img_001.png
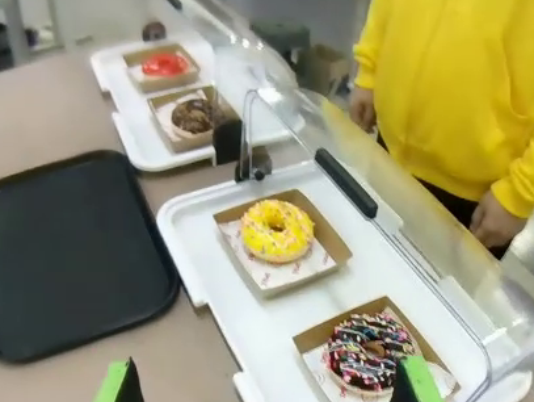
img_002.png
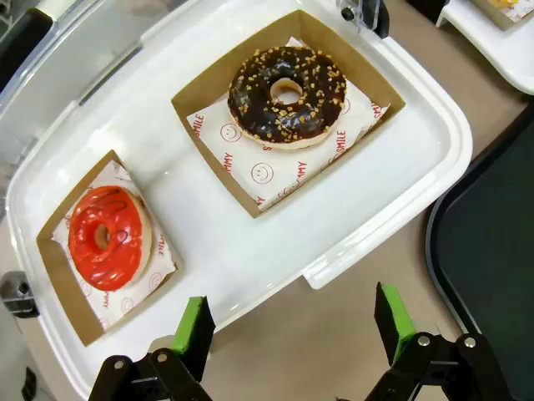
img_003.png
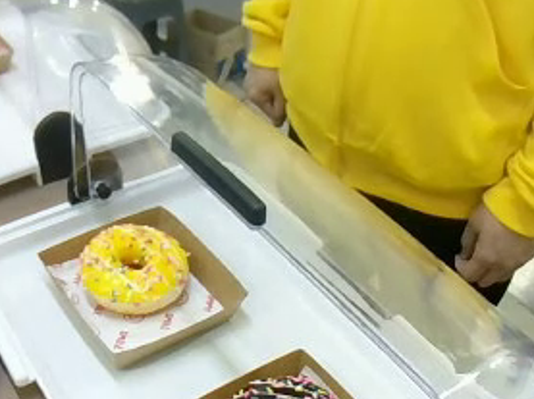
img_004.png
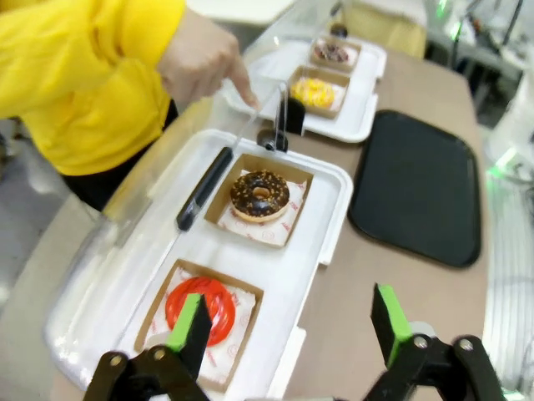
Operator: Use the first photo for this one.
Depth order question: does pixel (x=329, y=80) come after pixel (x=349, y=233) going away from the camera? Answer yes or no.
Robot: Yes.
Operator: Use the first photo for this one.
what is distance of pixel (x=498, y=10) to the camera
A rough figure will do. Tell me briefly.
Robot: It's about 546 millimetres away.
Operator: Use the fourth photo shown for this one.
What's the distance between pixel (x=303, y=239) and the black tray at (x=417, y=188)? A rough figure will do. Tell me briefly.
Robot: About 251 millimetres, straight-line.
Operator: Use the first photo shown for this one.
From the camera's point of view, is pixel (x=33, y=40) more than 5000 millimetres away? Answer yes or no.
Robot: No.
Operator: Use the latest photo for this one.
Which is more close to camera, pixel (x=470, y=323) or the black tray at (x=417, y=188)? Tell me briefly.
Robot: Pixel (x=470, y=323) is nearer the lens.
